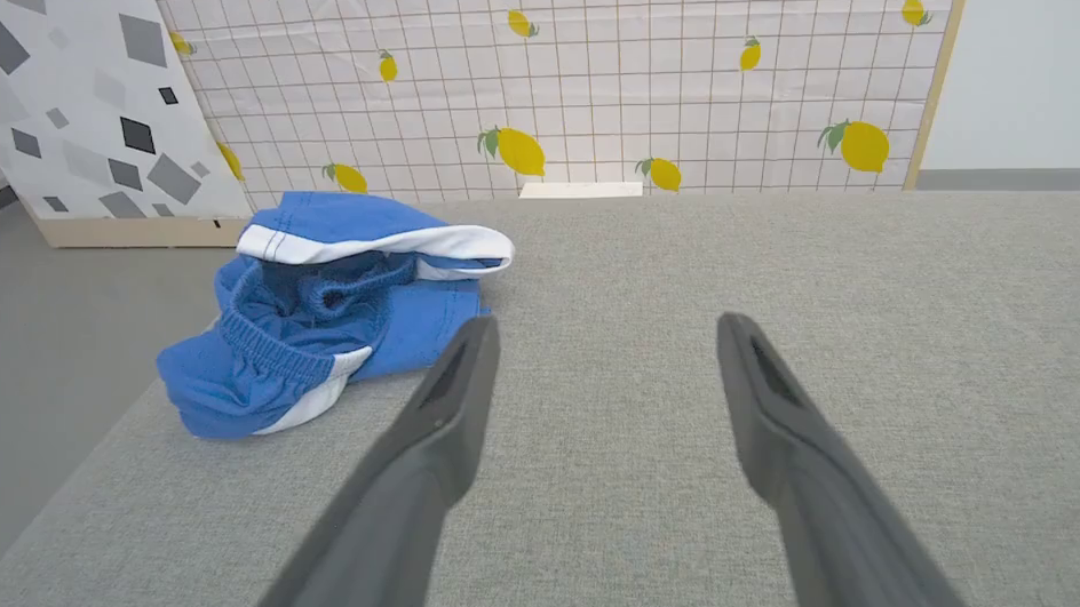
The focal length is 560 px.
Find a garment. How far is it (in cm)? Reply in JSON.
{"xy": [350, 282], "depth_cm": 32.5}
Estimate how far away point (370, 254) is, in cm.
33.1
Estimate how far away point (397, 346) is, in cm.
30.8
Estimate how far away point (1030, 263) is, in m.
0.358
